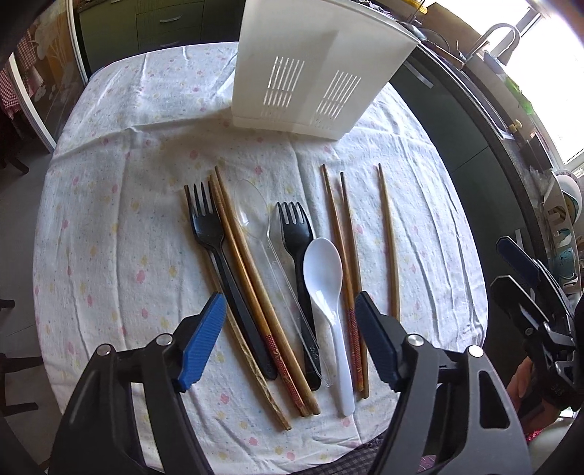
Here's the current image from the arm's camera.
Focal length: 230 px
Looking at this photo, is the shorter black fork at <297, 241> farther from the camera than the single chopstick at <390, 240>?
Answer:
no
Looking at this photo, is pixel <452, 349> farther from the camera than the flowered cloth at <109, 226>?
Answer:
yes
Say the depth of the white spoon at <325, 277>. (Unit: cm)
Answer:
18.7 cm
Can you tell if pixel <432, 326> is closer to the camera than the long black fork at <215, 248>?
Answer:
no
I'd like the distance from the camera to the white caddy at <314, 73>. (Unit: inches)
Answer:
6.0 in
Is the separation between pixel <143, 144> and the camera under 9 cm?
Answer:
no
